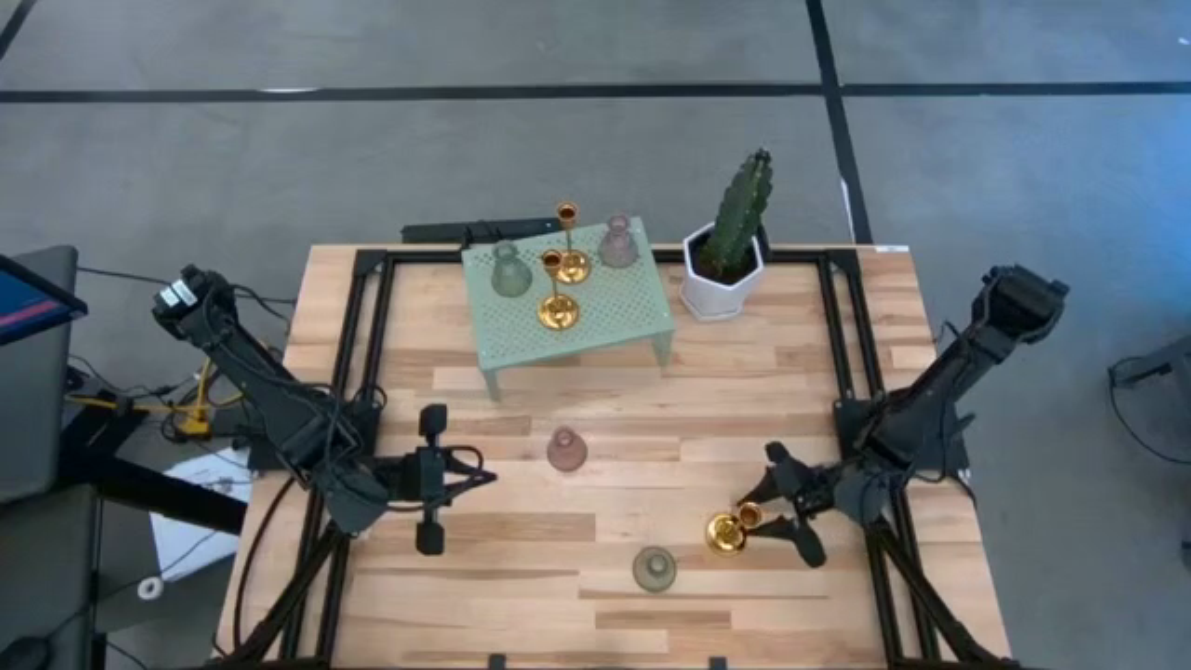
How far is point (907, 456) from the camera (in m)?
0.801
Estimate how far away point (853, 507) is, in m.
0.757
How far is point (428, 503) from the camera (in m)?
0.716
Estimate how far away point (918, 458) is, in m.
0.805
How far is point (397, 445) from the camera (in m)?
0.675
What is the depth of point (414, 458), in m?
0.668
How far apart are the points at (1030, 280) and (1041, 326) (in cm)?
6.0
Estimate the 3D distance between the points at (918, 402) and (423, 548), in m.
0.656
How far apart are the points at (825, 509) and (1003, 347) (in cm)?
31.4
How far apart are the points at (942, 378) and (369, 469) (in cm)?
72.4
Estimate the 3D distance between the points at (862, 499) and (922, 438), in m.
0.125
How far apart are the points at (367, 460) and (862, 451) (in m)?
0.646
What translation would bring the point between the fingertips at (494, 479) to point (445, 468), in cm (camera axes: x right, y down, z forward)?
-5.3, -2.3, -3.9
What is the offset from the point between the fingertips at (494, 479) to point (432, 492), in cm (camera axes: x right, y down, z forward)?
-6.7, 0.5, -4.6
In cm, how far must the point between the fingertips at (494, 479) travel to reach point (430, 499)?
8.5
